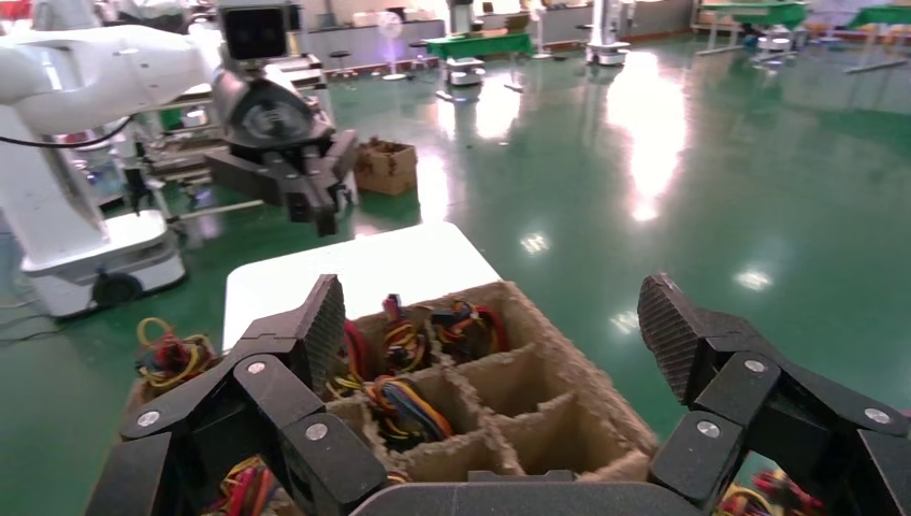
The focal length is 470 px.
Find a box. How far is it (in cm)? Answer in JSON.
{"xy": [387, 158], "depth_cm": 327.5}
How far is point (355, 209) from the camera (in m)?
3.20
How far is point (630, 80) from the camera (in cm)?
593.7
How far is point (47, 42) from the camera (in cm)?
49.8
